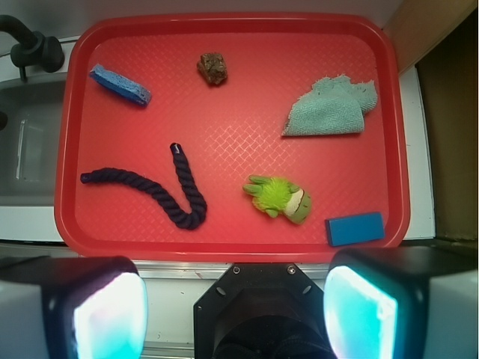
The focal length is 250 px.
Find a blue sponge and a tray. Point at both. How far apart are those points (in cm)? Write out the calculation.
Blue sponge: at (120, 83), depth ≈ 30.2 cm
Tray: at (224, 250), depth ≈ 29.3 cm
Difference across the image ≈ 24.3 cm
Depth difference = 30.2 − 29.3 = 0.9 cm
Total distance = √(difference across the image² + depth difference²) = √(24.3² + 0.9²) = 24.3 cm
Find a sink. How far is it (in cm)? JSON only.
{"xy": [31, 157], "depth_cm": 32.7}
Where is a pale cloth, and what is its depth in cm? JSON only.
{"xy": [329, 108], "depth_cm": 29.5}
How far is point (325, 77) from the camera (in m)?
0.32
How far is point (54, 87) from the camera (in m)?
0.34
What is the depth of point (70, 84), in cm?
31.8
